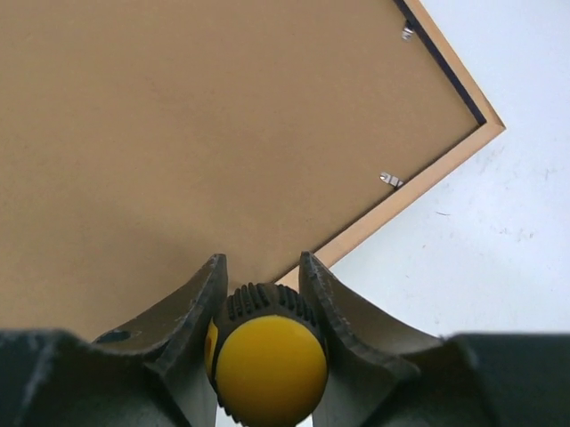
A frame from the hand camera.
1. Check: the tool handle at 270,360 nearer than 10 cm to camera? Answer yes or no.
Yes
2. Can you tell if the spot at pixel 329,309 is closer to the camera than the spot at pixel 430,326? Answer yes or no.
Yes
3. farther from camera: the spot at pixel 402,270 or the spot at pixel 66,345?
The spot at pixel 402,270 sits farther back.
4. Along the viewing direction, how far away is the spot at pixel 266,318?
The camera is 9.0 cm from the spot at pixel 266,318.
